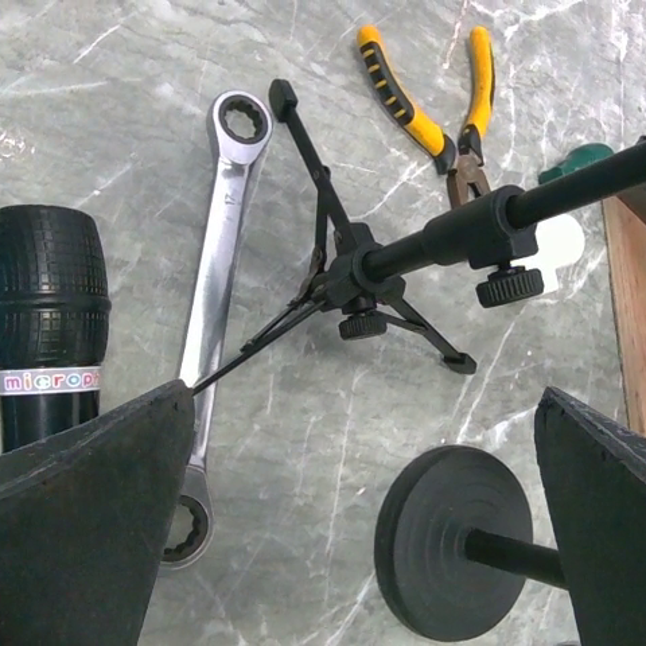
### How far ahead of the fingertips, along the gripper's axis, is the microphone at pixel <46, 306>? I need it in cm.
Close to 5.8 cm.

### I need to know whether the wrench is less than 30 cm from the hand's fingertips.
Yes

### sideways move needed to align with the microphone at pixel <46, 306>? I need it in cm.
About 12.0 cm to the left, I think.

